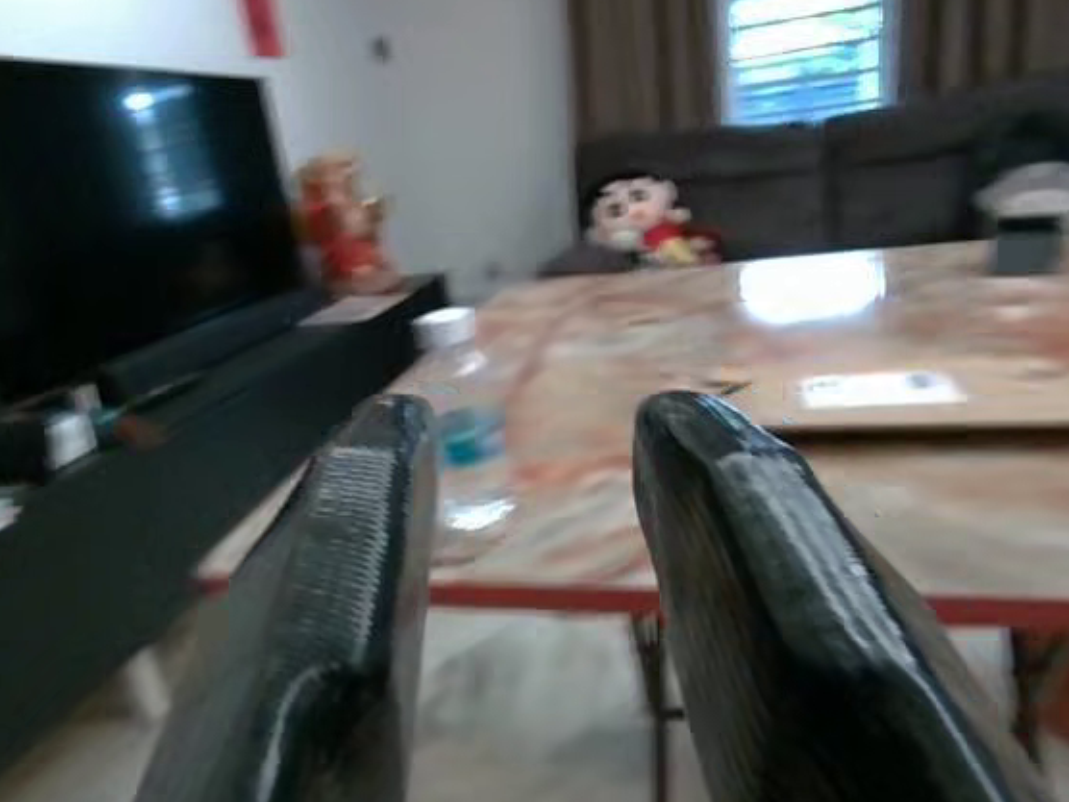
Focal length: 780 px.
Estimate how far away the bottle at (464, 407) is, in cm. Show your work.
Actual size ≈ 14.7 cm
Opposite edges: (450, 307), (484, 536)
Size in the image = √((484 - 450)² + (536 - 307)²) = 232 px
Depth = focal length · actual size / size in the image = 780 · 14.7 / 232 = 49.4 cm
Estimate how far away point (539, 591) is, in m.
0.425
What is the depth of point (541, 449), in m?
0.607
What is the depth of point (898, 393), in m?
0.566
